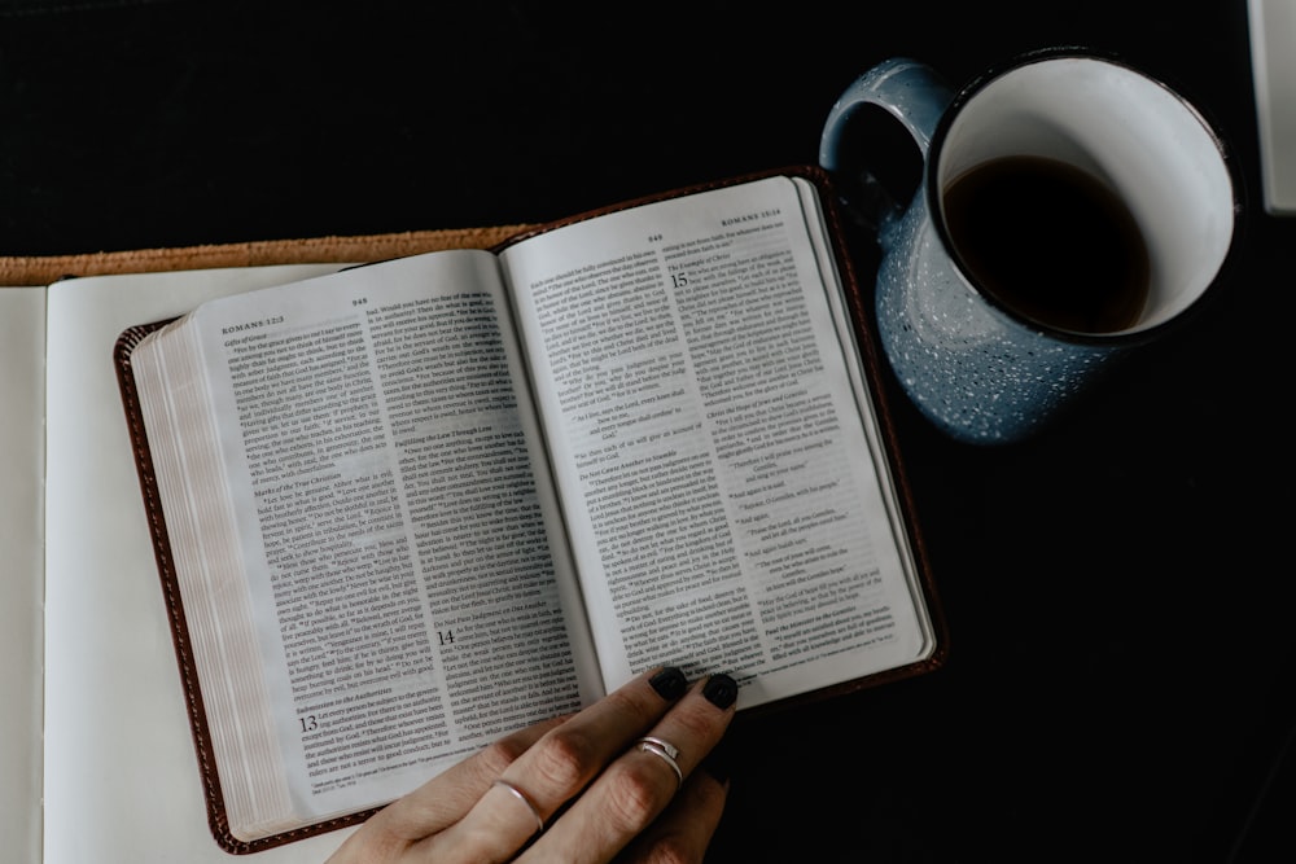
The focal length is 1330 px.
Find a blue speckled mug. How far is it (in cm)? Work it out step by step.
Pixel: (1033, 231)
Edges: (897, 375), (1165, 87)
Span in the image = sqrt((1165 - 897)^2 + (375 - 87)^2) = 393 px
Physical span ≈ 10.9 cm
Distance from the camera = focal length * physical span / span in the image = 1330 * 10.9 / 393 = 36.9 cm
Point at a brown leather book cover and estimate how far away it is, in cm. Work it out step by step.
Pixel: (480, 237)
Edges: (149, 503), (881, 393)
Span in the image = sqrt((881 - 149)^2 + (503 - 393)^2) = 740 px
Physical span ≈ 23.5 cm
Distance from the camera = focal length * physical span / span in the image = 1330 * 23.5 / 740 = 42.2 cm
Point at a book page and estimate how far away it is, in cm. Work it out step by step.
Pixel: (373, 535)
Edges: (363, 271), (384, 799)
Span in the image = sqrt((384 - 363)^2 + (799 - 271)^2) = 528 px
Physical span ≈ 16.2 cm
Distance from the camera = focal length * physical span / span in the image = 1330 * 16.2 / 528 = 40.8 cm
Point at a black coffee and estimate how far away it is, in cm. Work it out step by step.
Pixel: (1049, 242)
Edges: (953, 183), (1145, 302)
Span in the image = sqrt((1145 - 953)^2 + (302 - 183)^2) = 226 px
Physical span ≈ 6.6 cm
Distance from the camera = focal length * physical span / span in the image = 1330 * 6.6 / 226 = 38.8 cm
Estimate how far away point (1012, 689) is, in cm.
43.0
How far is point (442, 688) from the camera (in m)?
0.40
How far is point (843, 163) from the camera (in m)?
0.41
